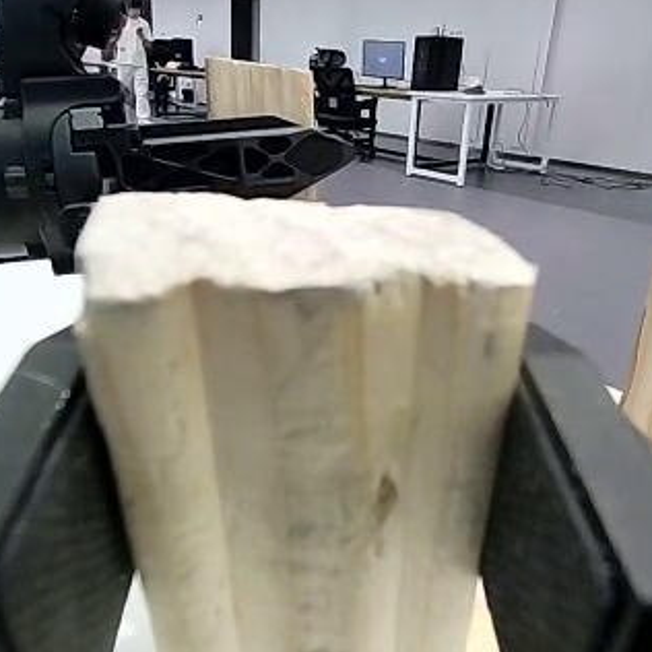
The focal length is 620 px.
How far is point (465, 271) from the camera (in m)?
0.065
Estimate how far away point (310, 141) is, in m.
0.185
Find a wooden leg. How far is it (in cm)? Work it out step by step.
Pixel: (302, 364)
Edge pixels: (114, 464), (494, 464)
Span in pixels = 494 - 114 = 380 px
True span ≈ 4.3 cm
Depth = focal length × true span / span in pixels = 620 × 4.3 / 380 = 7.0 cm
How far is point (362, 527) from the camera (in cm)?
7.4
